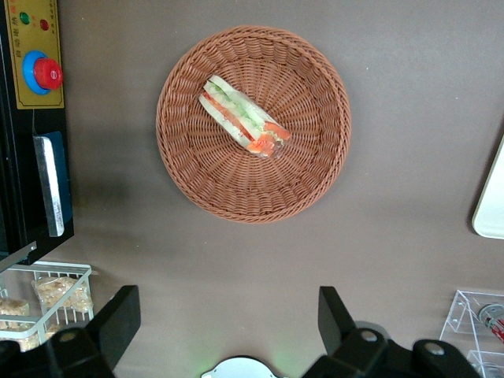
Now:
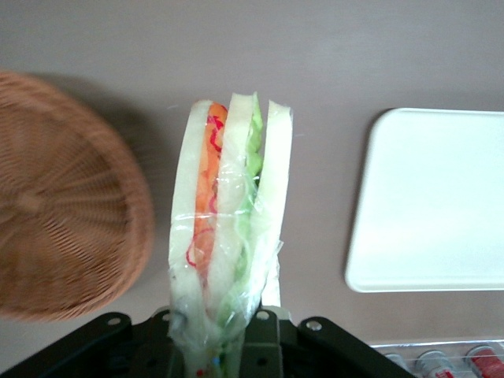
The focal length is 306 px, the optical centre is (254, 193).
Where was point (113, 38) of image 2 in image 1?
[339, 15]
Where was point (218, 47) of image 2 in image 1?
[412, 26]
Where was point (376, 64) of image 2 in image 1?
out of view
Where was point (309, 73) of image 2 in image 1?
[476, 49]
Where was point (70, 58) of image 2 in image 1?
[307, 28]
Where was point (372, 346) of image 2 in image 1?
[481, 293]
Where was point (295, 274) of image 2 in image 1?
[429, 215]
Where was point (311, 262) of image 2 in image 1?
[444, 206]
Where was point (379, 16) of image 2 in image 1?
out of view
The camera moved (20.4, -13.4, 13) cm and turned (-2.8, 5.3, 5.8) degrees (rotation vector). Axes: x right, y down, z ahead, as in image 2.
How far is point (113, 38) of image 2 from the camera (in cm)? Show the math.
Match in image 1: (339, 15)
Lens distortion: small
Corrected for the turn = (339, 15) rotated by (2.8, -5.3, -5.8) degrees = (292, -8)
Parallax in x = 292 − 113 = 179 px
Pixels from centre = 292 − 254 = 38 px
Depth = (focal length × move right − pixels from centre × move ahead) / parallax = (306 × 20.4 − 38 × 13) / 179 = (6242.4 − 494) / 179 = 5748.4 / 179 = 32.1 cm
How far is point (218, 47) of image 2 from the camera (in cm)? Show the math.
Match in image 1: (412, 26)
Lens distortion: small
Corrected for the turn = (412, 26) rotated by (2.8, -5.3, -5.8) degrees = (364, 0)
Parallax in x = 364 − 218 = 146 px
Pixels from centre = 364 − 254 = 110 px
Depth = (focal length × move right − pixels from centre × move ahead) / parallax = (306 × 20.4 − 110 × 13) / 146 = (6242.4 − 1430) / 146 = 4812.4 / 146 = 33.0 cm
